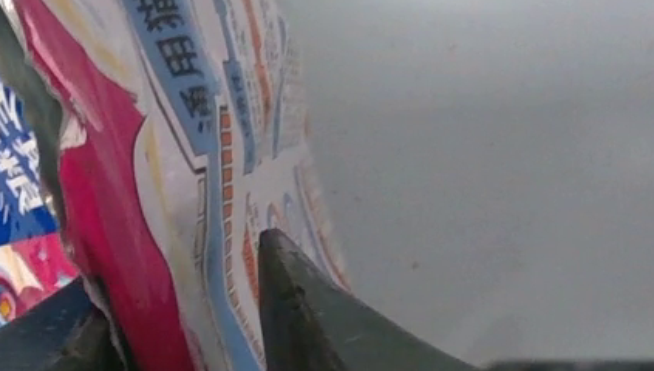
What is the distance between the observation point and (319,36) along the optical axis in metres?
0.425

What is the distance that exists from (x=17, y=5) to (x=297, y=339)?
0.204 ft

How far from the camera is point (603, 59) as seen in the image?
0.499 metres

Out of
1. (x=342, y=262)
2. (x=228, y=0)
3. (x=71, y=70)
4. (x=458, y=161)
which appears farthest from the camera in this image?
(x=458, y=161)

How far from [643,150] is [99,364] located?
48.7 cm

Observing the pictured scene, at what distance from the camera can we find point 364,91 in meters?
0.435

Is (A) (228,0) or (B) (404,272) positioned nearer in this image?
(A) (228,0)

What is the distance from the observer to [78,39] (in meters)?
0.094

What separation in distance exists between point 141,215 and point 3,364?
32 mm

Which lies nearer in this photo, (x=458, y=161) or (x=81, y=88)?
(x=81, y=88)

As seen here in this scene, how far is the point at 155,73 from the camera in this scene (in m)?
0.122

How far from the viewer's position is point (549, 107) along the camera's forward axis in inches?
18.99

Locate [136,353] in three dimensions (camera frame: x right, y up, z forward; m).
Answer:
(-0.029, -0.026, 0.099)

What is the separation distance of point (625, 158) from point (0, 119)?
44.2 centimetres

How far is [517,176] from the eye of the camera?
47.2 centimetres

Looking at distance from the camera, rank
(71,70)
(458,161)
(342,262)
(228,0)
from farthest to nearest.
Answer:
(458,161) → (342,262) → (228,0) → (71,70)

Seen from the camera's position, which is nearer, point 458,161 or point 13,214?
point 13,214

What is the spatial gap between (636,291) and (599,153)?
0.321 feet

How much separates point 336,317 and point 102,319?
0.124 feet

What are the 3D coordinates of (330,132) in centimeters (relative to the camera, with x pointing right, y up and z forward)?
(0.0, 3.4, 42.6)

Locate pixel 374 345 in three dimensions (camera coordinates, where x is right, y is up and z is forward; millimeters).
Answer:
(6, -20, 86)

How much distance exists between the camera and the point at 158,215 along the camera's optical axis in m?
0.105

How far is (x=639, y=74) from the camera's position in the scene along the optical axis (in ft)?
1.670
